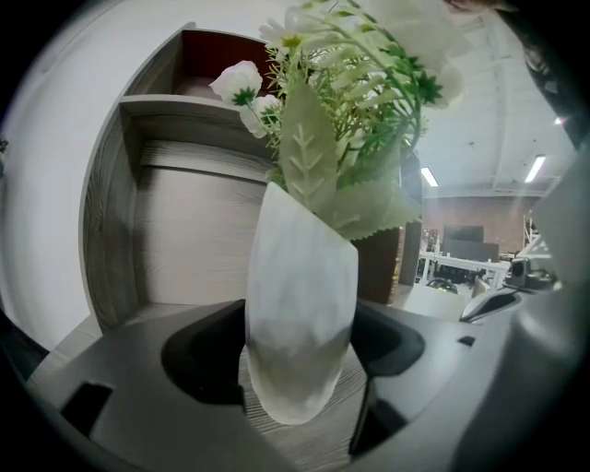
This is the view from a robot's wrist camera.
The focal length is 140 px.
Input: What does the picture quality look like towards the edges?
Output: The wide-angle view is curved and darkens to black in the corners.
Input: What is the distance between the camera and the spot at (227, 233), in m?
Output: 0.274 m
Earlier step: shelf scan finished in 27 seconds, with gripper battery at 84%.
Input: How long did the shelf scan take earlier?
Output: 27 seconds
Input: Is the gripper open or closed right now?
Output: Open, around the vase
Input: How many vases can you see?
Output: One
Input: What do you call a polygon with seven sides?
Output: A heptagon
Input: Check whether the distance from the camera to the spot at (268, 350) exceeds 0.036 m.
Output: yes
